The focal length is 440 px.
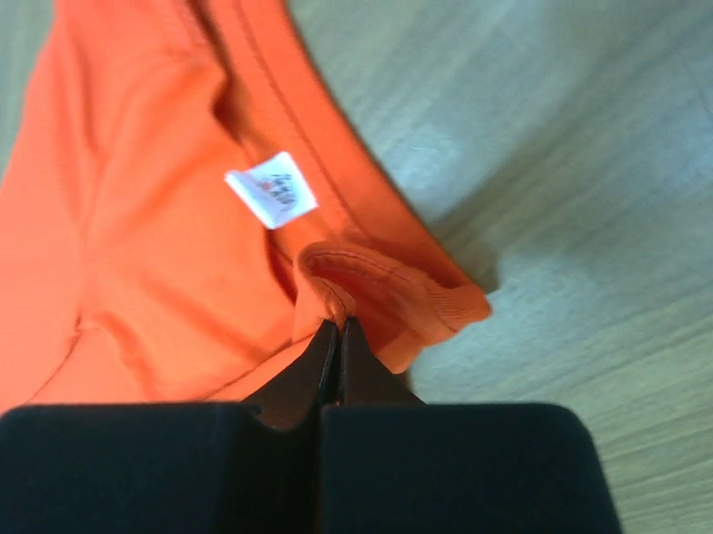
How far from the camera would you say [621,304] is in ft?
0.477

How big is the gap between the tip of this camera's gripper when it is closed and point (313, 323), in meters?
0.017

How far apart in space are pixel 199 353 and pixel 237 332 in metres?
0.037

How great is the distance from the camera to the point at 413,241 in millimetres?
165

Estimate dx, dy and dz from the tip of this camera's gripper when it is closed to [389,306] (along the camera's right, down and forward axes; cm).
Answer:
(1.7, -0.6, 1.3)

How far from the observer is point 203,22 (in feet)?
0.517

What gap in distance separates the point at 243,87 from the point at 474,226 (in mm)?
100

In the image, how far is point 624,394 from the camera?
0.159m

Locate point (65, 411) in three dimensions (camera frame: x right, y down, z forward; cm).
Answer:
(-2.3, 1.1, 3.4)

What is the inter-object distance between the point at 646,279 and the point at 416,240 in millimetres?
77

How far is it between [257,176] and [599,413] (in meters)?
0.161

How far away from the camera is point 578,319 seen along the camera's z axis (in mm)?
154

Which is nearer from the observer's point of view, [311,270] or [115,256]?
[311,270]

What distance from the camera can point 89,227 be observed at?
23.0 cm

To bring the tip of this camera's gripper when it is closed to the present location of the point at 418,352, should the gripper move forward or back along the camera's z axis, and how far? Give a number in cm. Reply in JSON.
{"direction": "forward", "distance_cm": 2.4}

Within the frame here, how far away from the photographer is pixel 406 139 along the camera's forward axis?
151 mm

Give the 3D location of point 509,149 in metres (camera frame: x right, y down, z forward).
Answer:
(0.048, -0.038, 0.139)

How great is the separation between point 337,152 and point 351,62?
0.102 ft

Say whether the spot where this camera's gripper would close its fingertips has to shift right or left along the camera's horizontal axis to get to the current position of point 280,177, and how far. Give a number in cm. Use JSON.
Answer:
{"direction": "left", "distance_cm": 2.5}

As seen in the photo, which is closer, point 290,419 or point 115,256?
point 290,419

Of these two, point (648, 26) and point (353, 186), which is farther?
point (353, 186)

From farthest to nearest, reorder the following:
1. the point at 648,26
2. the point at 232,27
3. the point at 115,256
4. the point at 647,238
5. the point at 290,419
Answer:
1. the point at 115,256
2. the point at 232,27
3. the point at 647,238
4. the point at 648,26
5. the point at 290,419

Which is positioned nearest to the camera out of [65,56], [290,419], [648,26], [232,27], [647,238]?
[290,419]

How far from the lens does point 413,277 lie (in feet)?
0.504

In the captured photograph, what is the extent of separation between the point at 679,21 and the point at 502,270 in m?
0.085

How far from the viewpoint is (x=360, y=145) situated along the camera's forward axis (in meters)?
0.159

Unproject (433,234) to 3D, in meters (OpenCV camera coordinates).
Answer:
(0.028, -0.013, 0.163)
